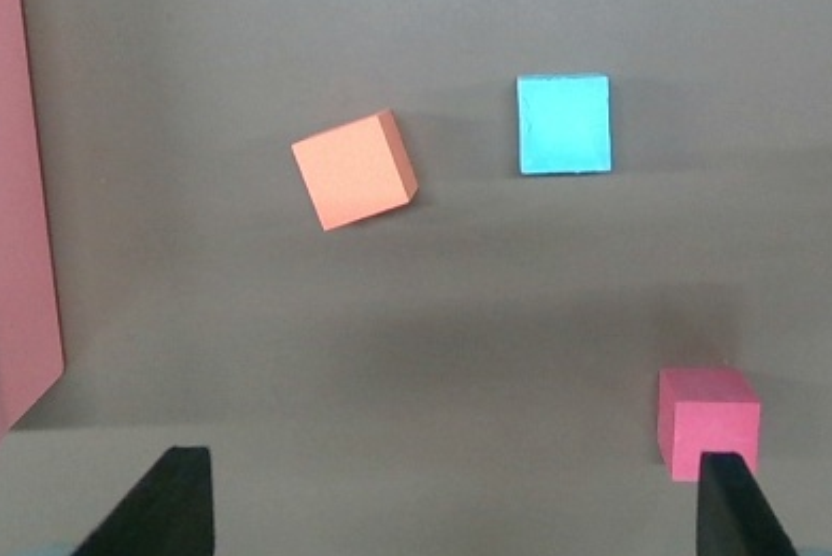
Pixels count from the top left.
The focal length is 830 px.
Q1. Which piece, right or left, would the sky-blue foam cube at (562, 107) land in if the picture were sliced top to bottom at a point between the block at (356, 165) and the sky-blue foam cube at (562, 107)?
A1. Right.

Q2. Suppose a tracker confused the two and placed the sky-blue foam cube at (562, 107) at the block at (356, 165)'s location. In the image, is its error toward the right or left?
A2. Left.

